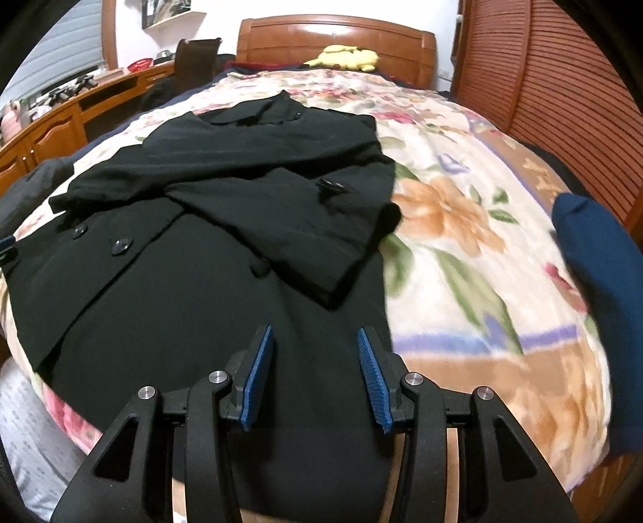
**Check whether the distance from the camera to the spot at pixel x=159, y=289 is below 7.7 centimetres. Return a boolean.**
False

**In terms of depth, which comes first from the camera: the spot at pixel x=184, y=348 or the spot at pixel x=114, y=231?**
The spot at pixel x=184, y=348.

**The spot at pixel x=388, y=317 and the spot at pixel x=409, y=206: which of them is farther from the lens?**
The spot at pixel x=409, y=206.

